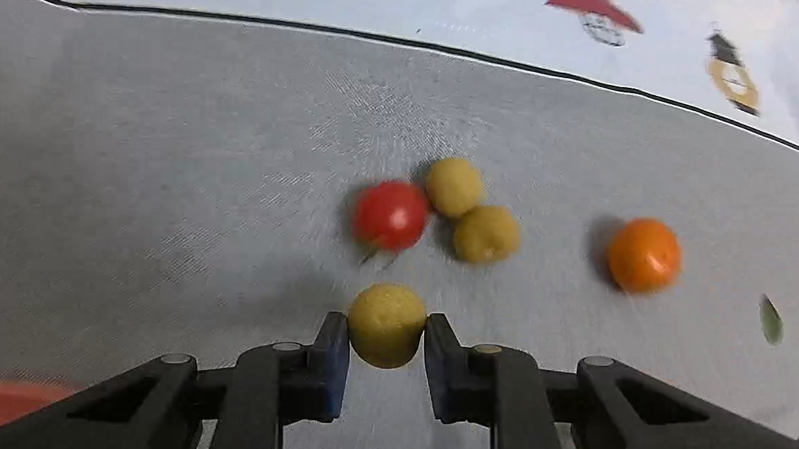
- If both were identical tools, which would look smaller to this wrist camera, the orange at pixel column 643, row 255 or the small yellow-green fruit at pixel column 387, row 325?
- The orange.
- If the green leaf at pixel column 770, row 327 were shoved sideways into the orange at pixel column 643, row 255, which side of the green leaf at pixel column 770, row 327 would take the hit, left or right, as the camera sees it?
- Left.
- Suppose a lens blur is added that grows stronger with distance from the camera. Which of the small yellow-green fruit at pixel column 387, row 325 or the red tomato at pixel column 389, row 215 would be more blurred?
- The red tomato.
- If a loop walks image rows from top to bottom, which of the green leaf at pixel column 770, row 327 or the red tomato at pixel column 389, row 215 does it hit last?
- The green leaf.
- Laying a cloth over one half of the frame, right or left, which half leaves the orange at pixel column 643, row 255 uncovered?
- Left.
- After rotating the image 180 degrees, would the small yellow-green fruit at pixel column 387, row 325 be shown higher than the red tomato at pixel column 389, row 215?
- Yes.
